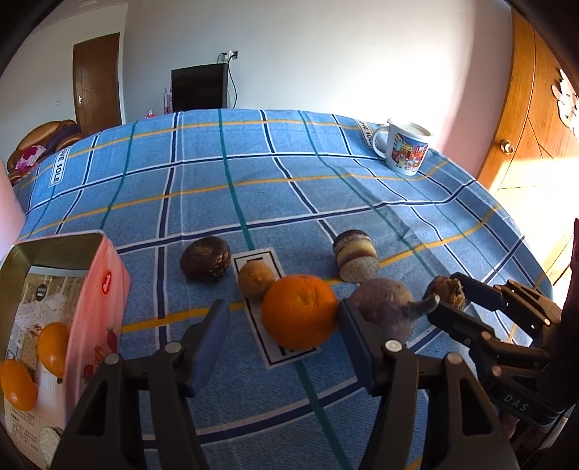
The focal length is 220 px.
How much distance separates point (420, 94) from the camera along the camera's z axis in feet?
2.339

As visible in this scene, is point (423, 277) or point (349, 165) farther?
point (349, 165)

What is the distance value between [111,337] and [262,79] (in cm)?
157.4

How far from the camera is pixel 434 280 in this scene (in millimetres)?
137

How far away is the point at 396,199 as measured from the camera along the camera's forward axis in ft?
0.917

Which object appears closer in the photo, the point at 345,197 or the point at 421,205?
the point at 345,197

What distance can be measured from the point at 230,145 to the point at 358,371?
1.097ft

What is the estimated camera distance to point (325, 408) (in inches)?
3.99

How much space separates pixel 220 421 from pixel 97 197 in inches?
11.66

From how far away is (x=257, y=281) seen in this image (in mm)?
140

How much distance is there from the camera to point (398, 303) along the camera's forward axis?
10.7 centimetres

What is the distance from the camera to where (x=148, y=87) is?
191.2 cm

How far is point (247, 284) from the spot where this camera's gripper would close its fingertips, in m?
0.028

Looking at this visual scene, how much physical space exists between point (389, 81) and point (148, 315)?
1241mm

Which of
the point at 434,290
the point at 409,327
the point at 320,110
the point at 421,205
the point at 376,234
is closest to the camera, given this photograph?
the point at 409,327

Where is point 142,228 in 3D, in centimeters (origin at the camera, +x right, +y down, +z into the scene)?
(-13.7, -1.8, 18.3)

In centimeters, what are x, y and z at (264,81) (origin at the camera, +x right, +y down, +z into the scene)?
(-12.2, -109.6, 115.3)

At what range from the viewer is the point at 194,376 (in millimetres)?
60

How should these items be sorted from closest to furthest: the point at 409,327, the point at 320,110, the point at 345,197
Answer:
1. the point at 409,327
2. the point at 345,197
3. the point at 320,110

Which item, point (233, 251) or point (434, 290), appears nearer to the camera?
point (434, 290)

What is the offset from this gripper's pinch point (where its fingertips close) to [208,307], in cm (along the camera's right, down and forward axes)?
(-5.0, 0.6, 0.9)

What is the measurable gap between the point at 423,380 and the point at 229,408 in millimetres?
97

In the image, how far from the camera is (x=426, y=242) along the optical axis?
0.716 feet

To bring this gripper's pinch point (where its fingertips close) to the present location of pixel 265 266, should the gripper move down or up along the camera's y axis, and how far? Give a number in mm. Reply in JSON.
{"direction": "up", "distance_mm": 22}

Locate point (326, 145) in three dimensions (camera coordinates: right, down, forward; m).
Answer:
(0.080, -0.188, 0.370)

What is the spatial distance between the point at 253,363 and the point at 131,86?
401.2 cm

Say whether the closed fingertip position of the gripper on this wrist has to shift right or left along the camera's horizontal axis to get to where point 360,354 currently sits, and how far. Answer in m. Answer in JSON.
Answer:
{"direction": "right", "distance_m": 0.031}
